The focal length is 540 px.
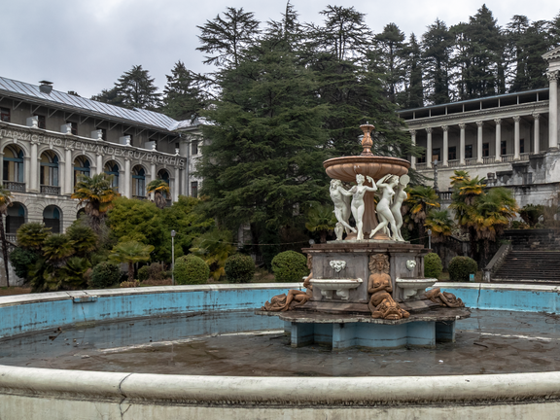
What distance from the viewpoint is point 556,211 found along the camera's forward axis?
35030 millimetres

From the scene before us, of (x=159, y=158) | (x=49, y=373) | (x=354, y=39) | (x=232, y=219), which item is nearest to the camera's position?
(x=49, y=373)

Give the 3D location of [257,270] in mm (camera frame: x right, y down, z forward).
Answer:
(-1238, 3892, 34557)

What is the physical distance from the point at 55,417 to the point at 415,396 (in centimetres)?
355

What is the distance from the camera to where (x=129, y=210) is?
4163 cm

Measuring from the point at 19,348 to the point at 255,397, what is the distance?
899 centimetres

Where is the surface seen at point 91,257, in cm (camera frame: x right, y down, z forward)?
(-989, 269, 3152)

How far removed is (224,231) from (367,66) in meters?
19.2

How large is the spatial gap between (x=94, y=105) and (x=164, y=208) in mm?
30694

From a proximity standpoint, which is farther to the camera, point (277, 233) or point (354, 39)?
point (354, 39)

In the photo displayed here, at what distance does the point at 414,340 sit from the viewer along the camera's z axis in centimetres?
1132

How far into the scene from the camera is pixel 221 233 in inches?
1361

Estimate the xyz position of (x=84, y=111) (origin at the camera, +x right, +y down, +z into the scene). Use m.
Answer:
(-21.40, -10.89, 67.45)

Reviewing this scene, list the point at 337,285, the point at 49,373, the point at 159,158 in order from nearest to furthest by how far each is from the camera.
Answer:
1. the point at 49,373
2. the point at 337,285
3. the point at 159,158

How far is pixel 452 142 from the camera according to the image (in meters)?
72.6

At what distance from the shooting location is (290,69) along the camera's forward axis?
37.2m

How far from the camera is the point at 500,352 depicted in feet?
32.4

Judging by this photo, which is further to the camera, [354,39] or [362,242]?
[354,39]

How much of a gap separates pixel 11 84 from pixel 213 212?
1583 inches

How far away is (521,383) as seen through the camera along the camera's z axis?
4705mm

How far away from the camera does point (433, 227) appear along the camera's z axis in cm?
3164

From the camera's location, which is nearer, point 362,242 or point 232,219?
point 362,242

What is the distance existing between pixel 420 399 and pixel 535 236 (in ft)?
108
